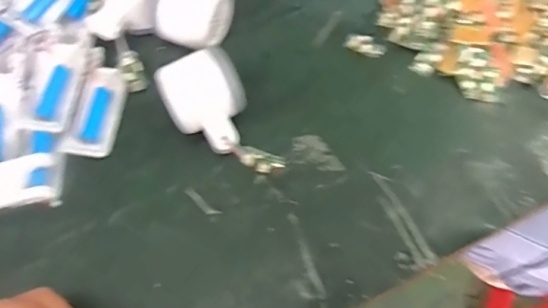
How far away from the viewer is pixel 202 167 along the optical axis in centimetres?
40.0

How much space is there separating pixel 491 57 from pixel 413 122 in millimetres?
92

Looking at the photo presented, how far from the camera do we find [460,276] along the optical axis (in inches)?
41.27

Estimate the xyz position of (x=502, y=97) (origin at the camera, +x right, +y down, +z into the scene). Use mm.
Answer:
(199, -49, 428)

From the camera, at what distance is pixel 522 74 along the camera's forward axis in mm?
442

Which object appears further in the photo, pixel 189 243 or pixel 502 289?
pixel 502 289

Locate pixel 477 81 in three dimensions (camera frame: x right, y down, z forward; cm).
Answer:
(17.8, -6.3, 43.0)

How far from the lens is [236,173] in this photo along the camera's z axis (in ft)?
1.306

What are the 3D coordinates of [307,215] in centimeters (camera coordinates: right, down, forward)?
(2.7, 5.1, 38.5)

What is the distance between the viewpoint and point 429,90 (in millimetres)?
436

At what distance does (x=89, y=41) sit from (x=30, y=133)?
9.8 cm

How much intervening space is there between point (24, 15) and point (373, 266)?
0.378 metres

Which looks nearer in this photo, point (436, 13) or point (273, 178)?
point (273, 178)

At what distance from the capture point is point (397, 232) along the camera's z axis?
0.380m

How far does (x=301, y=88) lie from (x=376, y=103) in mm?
69

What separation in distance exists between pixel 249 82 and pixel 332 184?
0.388ft

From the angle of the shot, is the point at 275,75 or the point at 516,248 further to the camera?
the point at 516,248

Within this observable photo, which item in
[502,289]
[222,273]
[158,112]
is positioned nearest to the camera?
[222,273]

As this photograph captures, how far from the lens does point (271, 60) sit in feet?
1.448

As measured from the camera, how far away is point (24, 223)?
0.377m

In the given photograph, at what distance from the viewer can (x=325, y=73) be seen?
44.5cm

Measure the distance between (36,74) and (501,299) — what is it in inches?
35.79

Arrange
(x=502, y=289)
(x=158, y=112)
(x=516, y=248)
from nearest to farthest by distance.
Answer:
(x=158, y=112)
(x=516, y=248)
(x=502, y=289)
